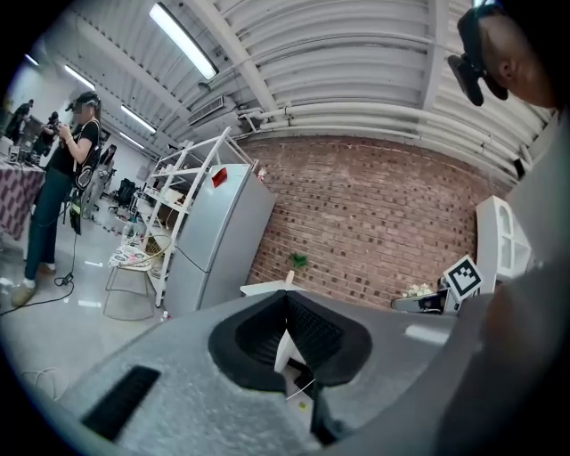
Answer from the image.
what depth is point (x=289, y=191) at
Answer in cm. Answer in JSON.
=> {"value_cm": 148.8}
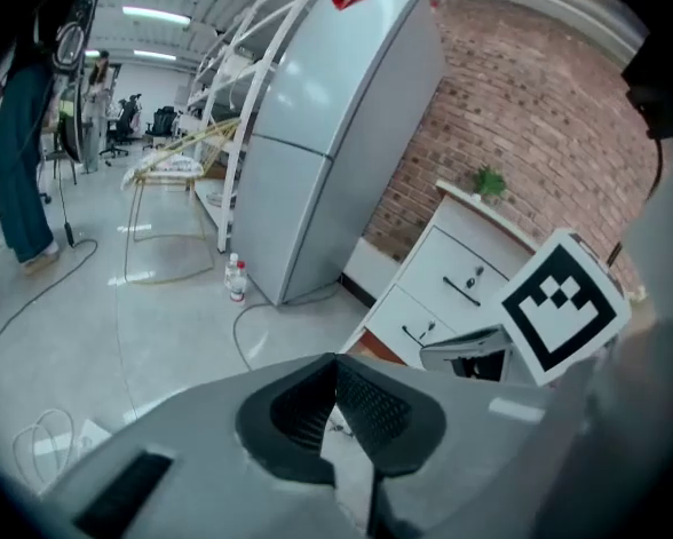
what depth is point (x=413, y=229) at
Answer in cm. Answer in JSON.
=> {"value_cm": 90.3}
